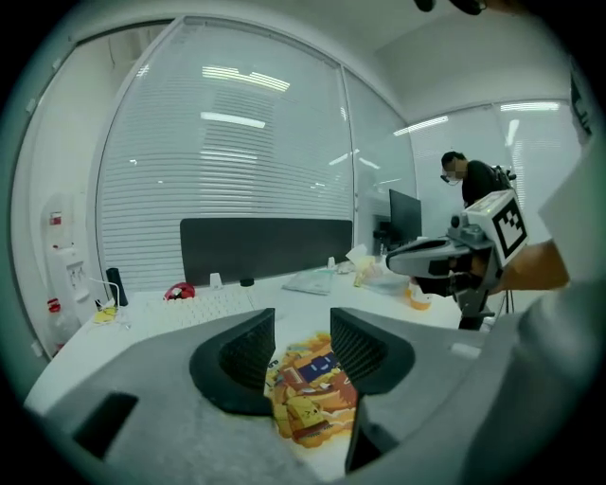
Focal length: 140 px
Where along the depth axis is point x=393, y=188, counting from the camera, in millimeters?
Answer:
Somewhere near 1121 millimeters.
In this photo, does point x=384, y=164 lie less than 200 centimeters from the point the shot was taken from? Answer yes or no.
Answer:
Yes.
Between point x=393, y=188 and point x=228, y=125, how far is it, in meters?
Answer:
My estimate is 1.299 meters.
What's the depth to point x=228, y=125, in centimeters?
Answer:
Looks like 45.1 centimeters.
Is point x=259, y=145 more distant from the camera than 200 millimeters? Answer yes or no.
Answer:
Yes.
